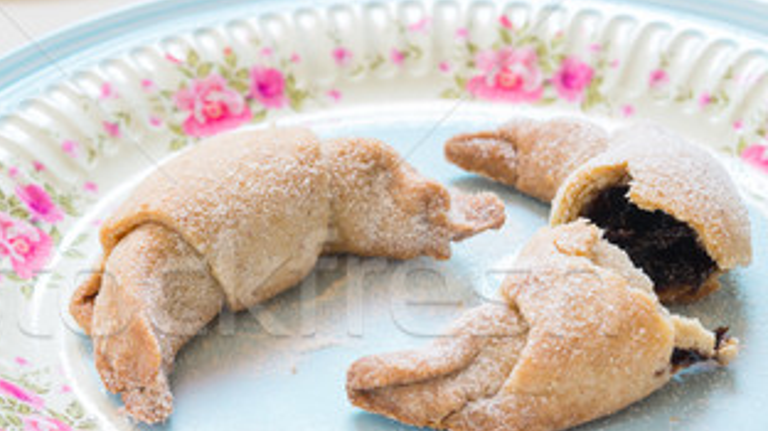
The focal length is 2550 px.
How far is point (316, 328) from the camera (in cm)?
59.4
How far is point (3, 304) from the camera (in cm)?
59.7
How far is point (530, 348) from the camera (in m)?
0.56
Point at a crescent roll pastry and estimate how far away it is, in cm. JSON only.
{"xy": [249, 242], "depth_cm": 59.4}
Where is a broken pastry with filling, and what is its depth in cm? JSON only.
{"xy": [540, 348], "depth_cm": 55.7}
